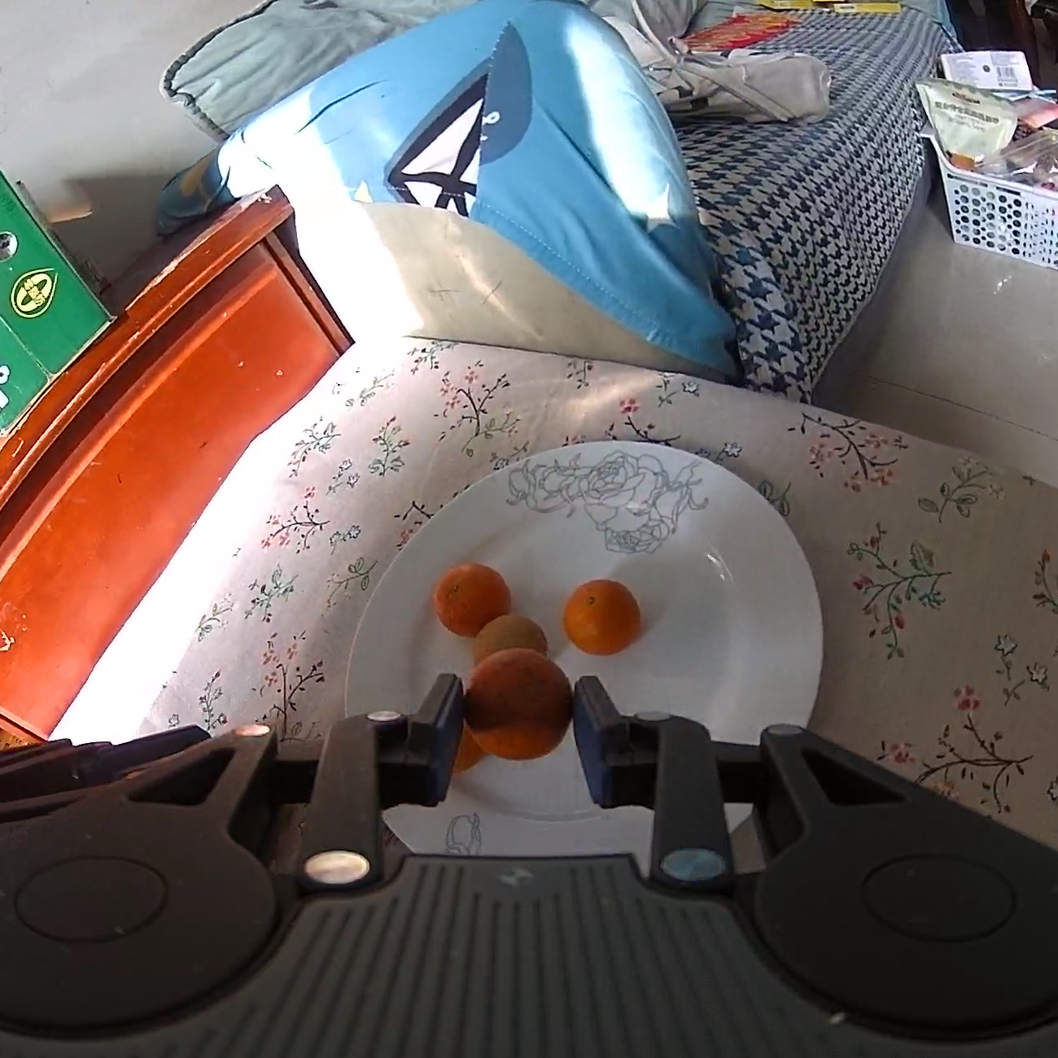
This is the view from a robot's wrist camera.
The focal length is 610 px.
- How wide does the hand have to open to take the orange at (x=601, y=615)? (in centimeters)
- 3 centimeters
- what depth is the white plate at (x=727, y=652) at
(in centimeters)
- 22 centimeters
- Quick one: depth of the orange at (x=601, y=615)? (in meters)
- 0.22 meters
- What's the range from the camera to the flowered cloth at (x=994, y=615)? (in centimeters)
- 18 centimeters
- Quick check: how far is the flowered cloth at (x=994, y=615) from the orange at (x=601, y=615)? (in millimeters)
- 160 millimeters
